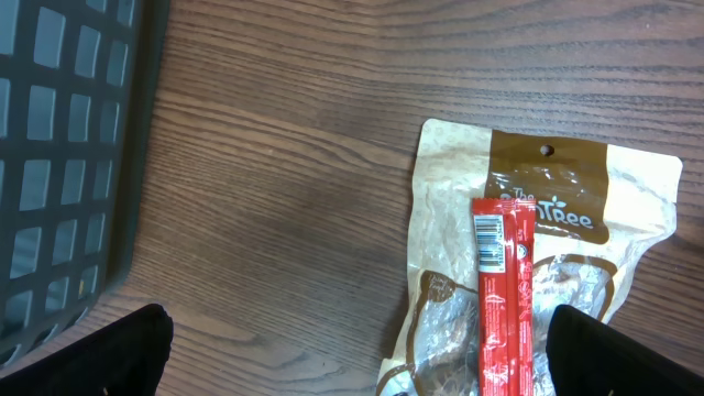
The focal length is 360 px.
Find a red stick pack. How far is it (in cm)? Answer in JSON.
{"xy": [504, 216], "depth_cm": 20.3}
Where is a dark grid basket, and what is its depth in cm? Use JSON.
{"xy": [79, 44], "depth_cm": 18.6}
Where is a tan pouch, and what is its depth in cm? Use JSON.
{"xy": [602, 186], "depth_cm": 21.1}
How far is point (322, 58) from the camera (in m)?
0.248
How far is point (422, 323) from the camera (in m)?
0.233
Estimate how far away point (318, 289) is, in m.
0.262
